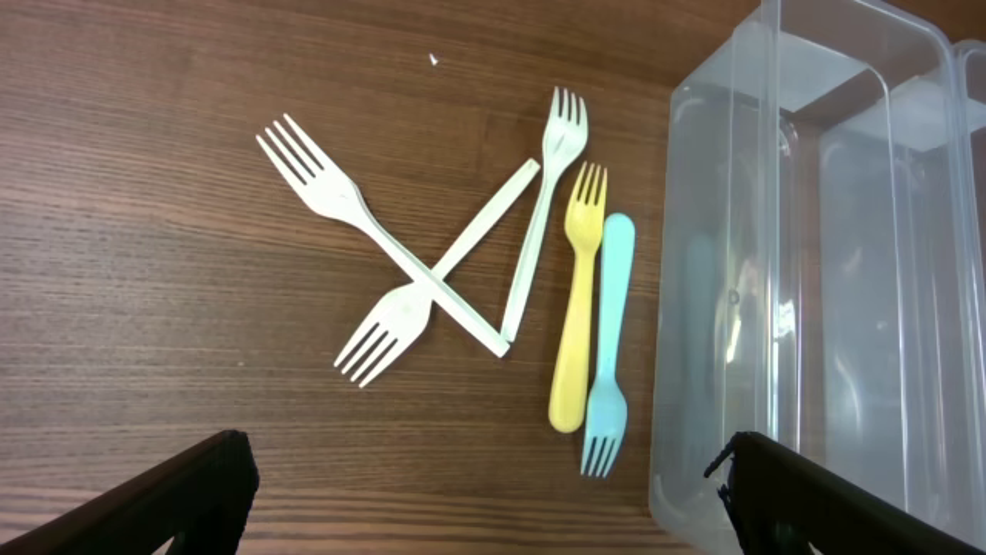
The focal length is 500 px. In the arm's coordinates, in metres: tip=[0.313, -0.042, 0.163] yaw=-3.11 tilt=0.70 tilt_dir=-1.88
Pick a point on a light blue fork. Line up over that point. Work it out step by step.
Light blue fork: at (607, 403)
Going straight down, the gripper lands at: (398, 404)
Gap right in the picture ≈ 0.118 m
Gap up in the picture ≈ 0.000 m
Picture right, in the arm's axes = (cos(yaw), sin(yaw)) = (cos(-3.11), sin(-3.11)) = (-1.000, -0.032)
Picture up, in the arm's axes = (-sin(yaw), cos(yaw)) = (0.032, -1.000)
Move = gap right × picture right + gap up × picture up = 0.118 × (-1.000, -0.032) + 0.000 × (0.032, -1.000) = (-0.118, -0.004) m
Goal = tip + move = (0.313, -0.042) + (-0.118, -0.004) = (0.195, -0.046) m
Length of the move = √((-0.118)² + (-0.004)²) = 0.118 m
Lined up to begin with (within 0.02 m)? 0.118 ≥ 0.02, so no
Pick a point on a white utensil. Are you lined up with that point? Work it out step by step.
White utensil: at (566, 131)
Going straight down, the gripper lands at: (398, 404)
Gap right in the picture ≈ 0.091 m
Gap up in the picture ≈ 0.161 m
Picture right, in the arm's axes = (cos(yaw), sin(yaw)) = (cos(-3.11), sin(-3.11)) = (-1.000, -0.032)
Picture up, in the arm's axes = (-sin(yaw), cos(yaw)) = (0.032, -1.000)
Move = gap right × picture right + gap up × picture up = 0.091 × (-1.000, -0.032) + 0.161 × (0.032, -1.000) = (-0.086, -0.164) m
Goal = tip + move = (0.313, -0.042) + (-0.086, -0.164) = (0.227, -0.206) m
Length of the move = √((-0.086)² + (-0.164)²) = 0.185 m
Lined up (within 0.02 m)? 0.185 ≥ 0.02, so no
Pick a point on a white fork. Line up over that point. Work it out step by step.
White fork: at (327, 190)
Going straight down, the gripper lands at: (398, 404)
Gap right in the picture ≈ -0.044 m
Gap up in the picture ≈ 0.111 m
Picture right, in the arm's axes = (cos(yaw), sin(yaw)) = (cos(-3.11), sin(-3.11)) = (-1.000, -0.032)
Picture up, in the arm's axes = (-sin(yaw), cos(yaw)) = (0.032, -1.000)
Move = gap right × picture right + gap up × picture up = -0.044 × (-1.000, -0.032) + 0.111 × (0.032, -1.000) = (0.048, -0.110) m
Goal = tip + move = (0.313, -0.042) + (0.048, -0.110) = (0.361, -0.152) m
Length of the move = √(0.048² + (-0.110)²) = 0.120 m
Lined up to begin with (within 0.02 m)? 0.120 ≥ 0.02, so no
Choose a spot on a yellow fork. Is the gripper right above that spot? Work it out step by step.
Yellow fork: at (587, 202)
Going straight down, the gripper lands at: (398, 404)
Gap right in the picture ≈ 0.110 m
Gap up in the picture ≈ 0.122 m
Picture right, in the arm's axes = (cos(yaw), sin(yaw)) = (cos(-3.11), sin(-3.11)) = (-1.000, -0.032)
Picture up, in the arm's axes = (-sin(yaw), cos(yaw)) = (0.032, -1.000)
Move = gap right × picture right + gap up × picture up = 0.110 × (-1.000, -0.032) + 0.122 × (0.032, -1.000) = (-0.106, -0.126) m
Goal = tip + move = (0.313, -0.042) + (-0.106, -0.126) = (0.207, -0.168) m
Length of the move = √((-0.106)² + (-0.126)²) = 0.165 m
Lined up (within 0.02 m)? 0.165 ≥ 0.02, so no
